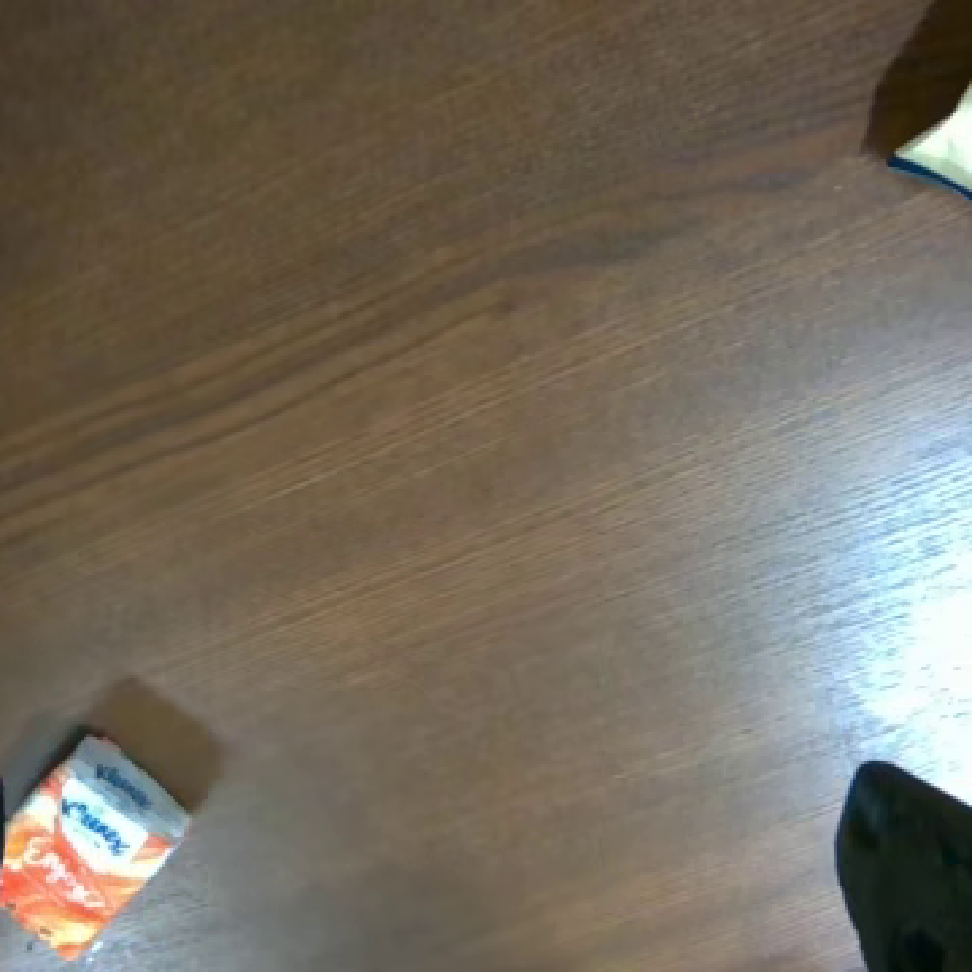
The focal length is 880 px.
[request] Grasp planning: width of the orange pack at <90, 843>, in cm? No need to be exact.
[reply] Width-wise, the orange pack at <90, 843> comes in at 8cm.
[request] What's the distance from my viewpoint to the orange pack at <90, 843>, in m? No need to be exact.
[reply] Seen from the camera, the orange pack at <90, 843> lies at a depth of 0.34m.
